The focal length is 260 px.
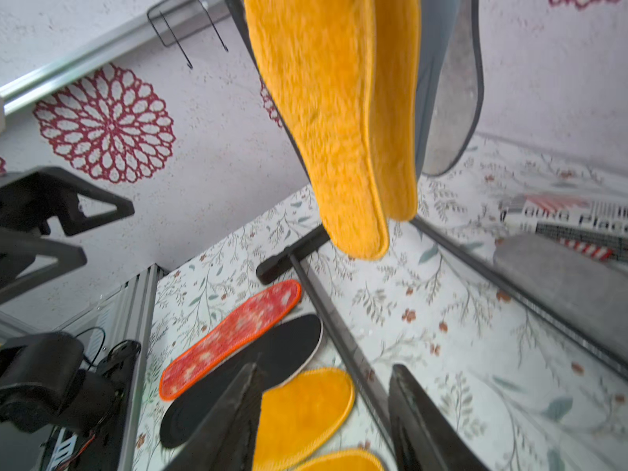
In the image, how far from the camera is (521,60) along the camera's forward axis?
16.08 inches

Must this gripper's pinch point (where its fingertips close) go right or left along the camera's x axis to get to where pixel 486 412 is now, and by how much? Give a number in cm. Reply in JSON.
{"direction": "right", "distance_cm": 15.0}

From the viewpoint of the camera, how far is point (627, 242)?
24.4 cm

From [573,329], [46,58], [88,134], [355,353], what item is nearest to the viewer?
[573,329]

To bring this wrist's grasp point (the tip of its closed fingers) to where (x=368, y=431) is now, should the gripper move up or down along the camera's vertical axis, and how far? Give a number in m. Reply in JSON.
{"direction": "down", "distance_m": 0.131}

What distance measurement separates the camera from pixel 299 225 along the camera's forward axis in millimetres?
533

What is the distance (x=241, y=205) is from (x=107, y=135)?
0.947 ft

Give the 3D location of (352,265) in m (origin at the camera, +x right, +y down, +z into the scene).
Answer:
(0.061, 0.042, 0.409)

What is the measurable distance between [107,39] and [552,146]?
76.0 cm

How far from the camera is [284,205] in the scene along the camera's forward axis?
23.82 inches

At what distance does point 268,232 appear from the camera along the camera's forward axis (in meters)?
0.56

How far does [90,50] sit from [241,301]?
1.479 feet

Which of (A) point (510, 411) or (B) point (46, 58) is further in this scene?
(B) point (46, 58)

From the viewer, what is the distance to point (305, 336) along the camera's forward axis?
343 millimetres

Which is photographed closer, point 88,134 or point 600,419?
point 600,419

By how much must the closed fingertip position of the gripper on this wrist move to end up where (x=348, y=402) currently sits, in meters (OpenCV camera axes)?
(0.033, 0.114, 0.182)

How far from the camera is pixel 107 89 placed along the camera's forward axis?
486mm

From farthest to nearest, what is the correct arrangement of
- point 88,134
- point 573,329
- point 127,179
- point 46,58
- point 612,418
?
point 127,179 → point 88,134 → point 46,58 → point 573,329 → point 612,418

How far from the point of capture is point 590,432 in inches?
7.82

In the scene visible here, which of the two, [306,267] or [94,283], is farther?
[94,283]

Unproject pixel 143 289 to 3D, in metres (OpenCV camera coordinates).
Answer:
(-0.382, 0.112, 0.611)

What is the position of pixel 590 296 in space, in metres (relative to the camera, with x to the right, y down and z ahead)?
(0.246, 0.050, 0.224)

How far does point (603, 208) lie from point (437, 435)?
35.3 centimetres

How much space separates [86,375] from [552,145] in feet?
2.61

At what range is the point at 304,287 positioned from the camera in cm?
39.5

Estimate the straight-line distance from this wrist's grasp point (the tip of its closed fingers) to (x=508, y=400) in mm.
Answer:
235

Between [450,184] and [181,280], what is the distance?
560mm
